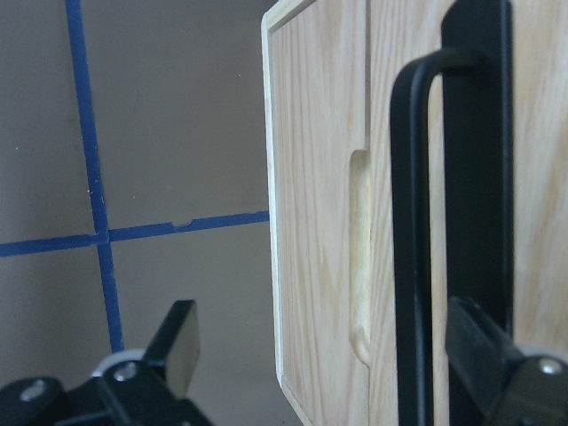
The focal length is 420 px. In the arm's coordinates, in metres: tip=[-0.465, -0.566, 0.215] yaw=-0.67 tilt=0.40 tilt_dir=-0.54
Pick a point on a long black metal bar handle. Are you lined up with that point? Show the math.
Long black metal bar handle: pixel (409, 99)
Where the gripper would land: (215, 222)
Error right in the image ≈ 0.023 m
Error up in the image ≈ 0.077 m
Image right, in the arm's axes = (cos(yaw), sin(yaw)) = (cos(-0.67), sin(-0.67)) = (0.784, -0.621)
Image up, in the arm's axes = (-sin(yaw), cos(yaw)) = (0.621, 0.784)
Move = error right · image right + error up · image up = 0.023 · (0.784, -0.621) + 0.077 · (0.621, 0.784) = (0.066, 0.046) m
Goal = tip + move = (-0.465, -0.566) + (0.066, 0.046) = (-0.399, -0.520) m
Length of the move = √(0.066² + 0.046²) = 0.080 m
Lined up (within 0.02 m)? 0.080 ≥ 0.02, so no
